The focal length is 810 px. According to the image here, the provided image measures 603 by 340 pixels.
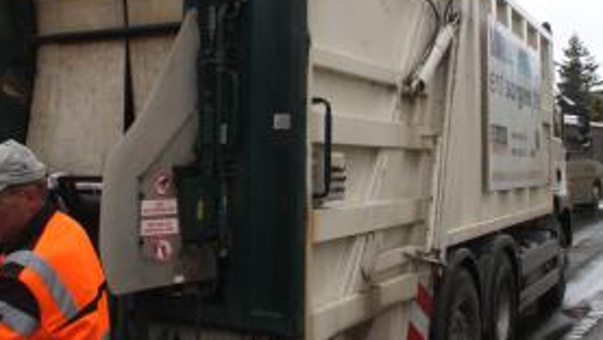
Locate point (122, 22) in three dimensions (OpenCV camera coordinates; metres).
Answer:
(-0.91, -0.75, 4.14)

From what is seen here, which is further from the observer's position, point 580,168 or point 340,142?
point 580,168

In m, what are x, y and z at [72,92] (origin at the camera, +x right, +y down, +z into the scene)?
(-1.22, -0.41, 4.30)

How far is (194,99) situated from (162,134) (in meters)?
0.26

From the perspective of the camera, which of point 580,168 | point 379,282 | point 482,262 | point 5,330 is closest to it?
point 5,330

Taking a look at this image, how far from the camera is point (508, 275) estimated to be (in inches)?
248

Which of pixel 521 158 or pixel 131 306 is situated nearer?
pixel 131 306

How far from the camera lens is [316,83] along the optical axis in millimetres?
3589

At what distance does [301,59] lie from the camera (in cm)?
342

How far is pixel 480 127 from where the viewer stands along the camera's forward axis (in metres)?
5.60

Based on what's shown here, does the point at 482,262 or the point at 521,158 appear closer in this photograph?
the point at 482,262

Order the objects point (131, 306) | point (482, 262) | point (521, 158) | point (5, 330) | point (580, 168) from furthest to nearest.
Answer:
point (580, 168), point (521, 158), point (482, 262), point (131, 306), point (5, 330)

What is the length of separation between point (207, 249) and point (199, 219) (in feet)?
0.54

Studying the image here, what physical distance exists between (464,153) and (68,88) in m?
2.50

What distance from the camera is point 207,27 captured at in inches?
136

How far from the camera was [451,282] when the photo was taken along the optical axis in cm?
489

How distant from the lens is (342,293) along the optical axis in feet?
12.6

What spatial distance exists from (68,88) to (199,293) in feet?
4.89

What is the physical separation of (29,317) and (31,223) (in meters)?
0.33

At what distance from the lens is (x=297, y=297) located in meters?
3.41

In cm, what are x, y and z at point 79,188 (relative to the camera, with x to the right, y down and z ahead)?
(-112, 9, 407)

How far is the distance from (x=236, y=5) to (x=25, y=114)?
160 cm

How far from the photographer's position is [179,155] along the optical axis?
11.2 feet
